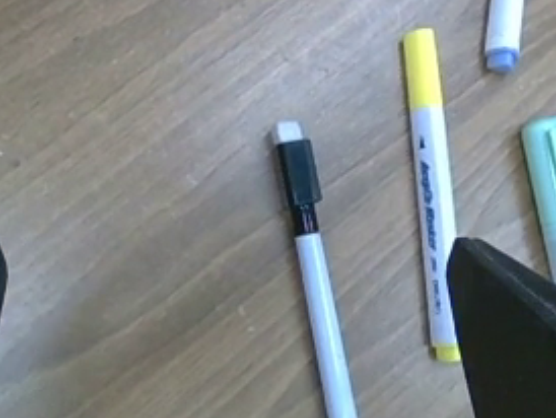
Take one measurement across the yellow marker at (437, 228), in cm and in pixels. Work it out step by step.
True size ≈ 12.2 cm
Endpoints: (419, 31), (450, 362)
Size in the image = √((450 - 419)² + (362 - 31)²) = 332 px
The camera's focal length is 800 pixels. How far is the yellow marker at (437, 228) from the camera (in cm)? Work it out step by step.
Depth = focal length × true size / size in the image = 800 × 12.2 / 332 = 29.4 cm
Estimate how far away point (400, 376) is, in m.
0.285
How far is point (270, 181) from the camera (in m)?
0.290
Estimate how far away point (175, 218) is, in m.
0.282
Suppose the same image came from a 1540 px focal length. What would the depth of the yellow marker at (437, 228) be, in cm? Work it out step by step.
Depth = focal length × true size / size in the image = 1540 × 12.2 / 332 = 56.6 cm
